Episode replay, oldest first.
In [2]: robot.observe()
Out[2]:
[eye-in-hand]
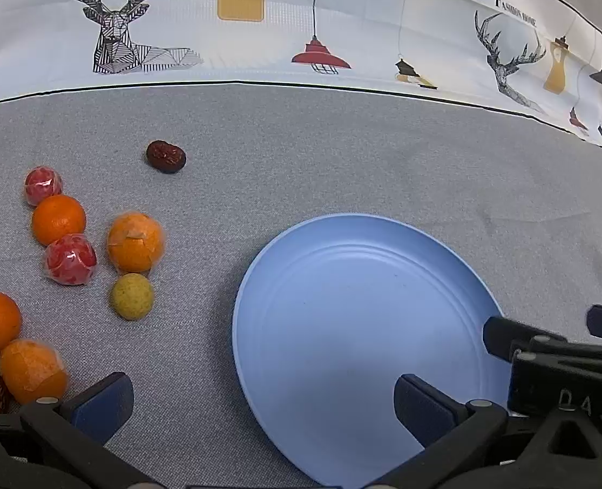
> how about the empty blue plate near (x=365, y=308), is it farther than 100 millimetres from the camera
yes
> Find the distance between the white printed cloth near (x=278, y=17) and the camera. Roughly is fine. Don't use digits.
four hundred fifty-nine millimetres
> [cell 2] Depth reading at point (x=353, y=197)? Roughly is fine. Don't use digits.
three hundred thirty-four millimetres
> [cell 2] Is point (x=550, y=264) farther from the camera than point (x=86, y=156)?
yes
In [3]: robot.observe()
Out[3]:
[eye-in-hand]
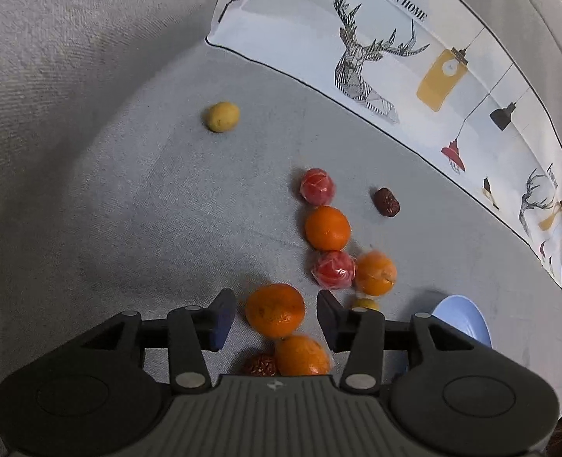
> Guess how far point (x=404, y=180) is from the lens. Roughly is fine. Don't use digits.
three hundred forty-six millimetres
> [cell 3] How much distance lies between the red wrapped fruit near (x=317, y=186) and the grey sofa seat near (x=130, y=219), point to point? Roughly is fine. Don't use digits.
one hundred forty-seven millimetres
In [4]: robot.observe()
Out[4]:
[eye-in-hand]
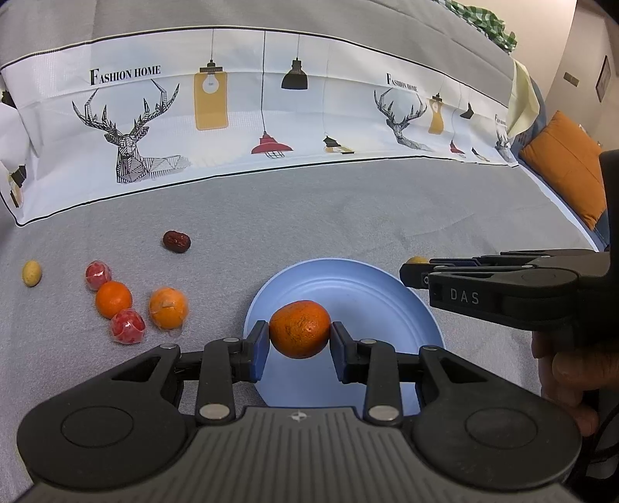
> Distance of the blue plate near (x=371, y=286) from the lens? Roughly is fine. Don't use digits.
three hundred eleven millimetres
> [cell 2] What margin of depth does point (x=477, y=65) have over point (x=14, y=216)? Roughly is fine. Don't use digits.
three hundred fifty millimetres
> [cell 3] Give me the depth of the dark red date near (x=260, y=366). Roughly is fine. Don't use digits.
one hundred sixty-nine millimetres
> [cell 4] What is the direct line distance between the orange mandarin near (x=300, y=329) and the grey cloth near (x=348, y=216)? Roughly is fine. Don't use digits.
two hundred eighty-seven millimetres
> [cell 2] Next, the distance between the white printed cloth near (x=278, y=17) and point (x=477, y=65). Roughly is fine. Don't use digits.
three hundred forty-nine millimetres
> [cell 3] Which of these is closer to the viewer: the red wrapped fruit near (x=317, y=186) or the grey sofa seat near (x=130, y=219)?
the grey sofa seat
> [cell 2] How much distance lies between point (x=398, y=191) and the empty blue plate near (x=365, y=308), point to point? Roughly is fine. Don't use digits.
one hundred thirty-six millimetres
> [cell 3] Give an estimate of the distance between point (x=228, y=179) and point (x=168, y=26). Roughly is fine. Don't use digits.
one hundred twenty-six millimetres
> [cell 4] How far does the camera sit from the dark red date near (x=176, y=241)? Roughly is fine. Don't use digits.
two hundred ninety-seven millimetres
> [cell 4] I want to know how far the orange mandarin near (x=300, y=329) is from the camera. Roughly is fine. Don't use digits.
one hundred forty-three millimetres
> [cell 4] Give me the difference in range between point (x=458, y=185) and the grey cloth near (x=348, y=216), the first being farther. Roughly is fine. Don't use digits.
one hundred seventy millimetres
